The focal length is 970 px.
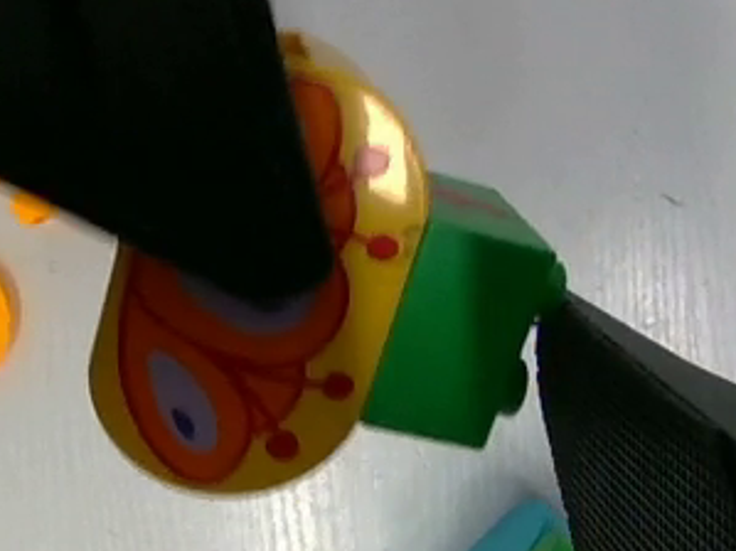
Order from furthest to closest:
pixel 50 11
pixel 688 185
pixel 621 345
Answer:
pixel 688 185 → pixel 621 345 → pixel 50 11

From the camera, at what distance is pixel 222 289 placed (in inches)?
4.78

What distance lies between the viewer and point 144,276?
0.421ft

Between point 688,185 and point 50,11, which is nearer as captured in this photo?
point 50,11

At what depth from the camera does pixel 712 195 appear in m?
0.323

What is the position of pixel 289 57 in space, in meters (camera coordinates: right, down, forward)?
(-0.010, -0.029, 0.125)

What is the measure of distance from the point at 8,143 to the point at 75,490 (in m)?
0.261

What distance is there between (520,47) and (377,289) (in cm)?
21.0

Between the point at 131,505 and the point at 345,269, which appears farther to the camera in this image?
the point at 131,505

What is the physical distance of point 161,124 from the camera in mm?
106

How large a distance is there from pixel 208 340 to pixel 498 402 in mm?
42

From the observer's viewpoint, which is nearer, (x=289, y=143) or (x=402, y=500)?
(x=289, y=143)

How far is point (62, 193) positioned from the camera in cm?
10.8

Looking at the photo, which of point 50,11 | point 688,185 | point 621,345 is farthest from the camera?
point 688,185

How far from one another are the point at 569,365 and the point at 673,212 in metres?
0.205

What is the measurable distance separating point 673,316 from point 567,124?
0.072 metres

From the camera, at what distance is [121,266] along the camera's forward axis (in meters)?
0.130

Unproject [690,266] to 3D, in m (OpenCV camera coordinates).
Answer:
(0.105, -0.003, 0.326)

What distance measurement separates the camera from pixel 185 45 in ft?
0.336

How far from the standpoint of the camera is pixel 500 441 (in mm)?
333

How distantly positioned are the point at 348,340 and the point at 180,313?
23mm

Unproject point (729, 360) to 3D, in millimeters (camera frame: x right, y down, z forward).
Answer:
(118, 27, 330)

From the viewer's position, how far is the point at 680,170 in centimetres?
32.3
